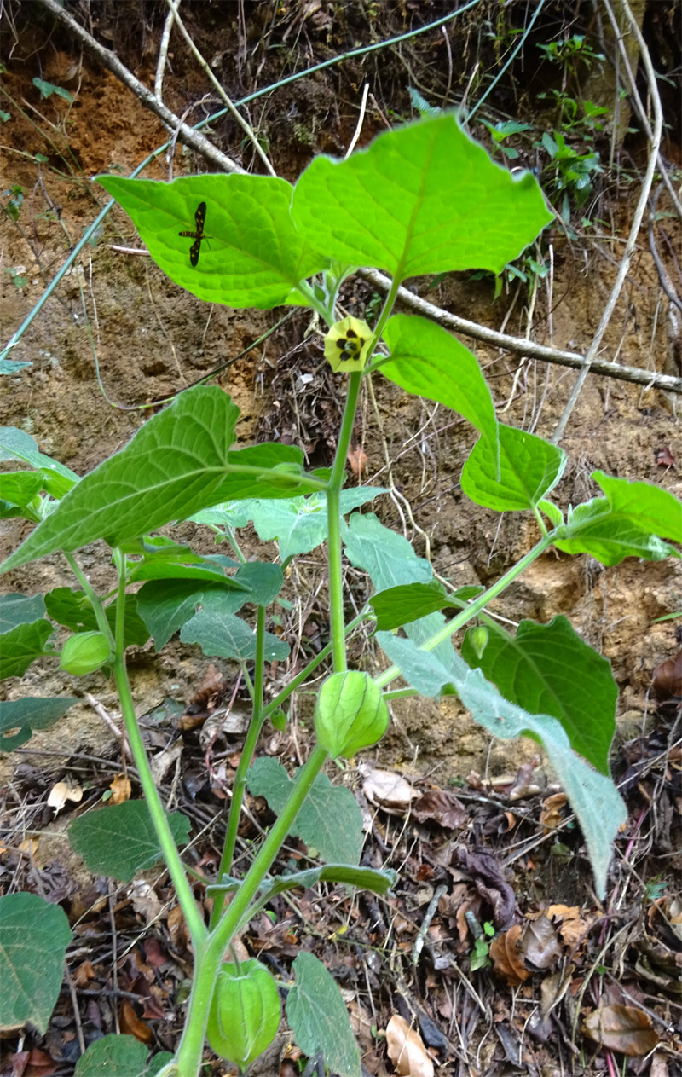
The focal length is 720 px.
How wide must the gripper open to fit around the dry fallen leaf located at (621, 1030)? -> 1.1 inches.
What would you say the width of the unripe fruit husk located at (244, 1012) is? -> 0.9 inches.
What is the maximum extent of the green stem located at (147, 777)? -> 5.4 inches.
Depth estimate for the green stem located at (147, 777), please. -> 9.8 inches.
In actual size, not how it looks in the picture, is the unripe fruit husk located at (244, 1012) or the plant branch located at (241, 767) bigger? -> The plant branch.
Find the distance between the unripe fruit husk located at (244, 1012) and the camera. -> 9.2 inches.
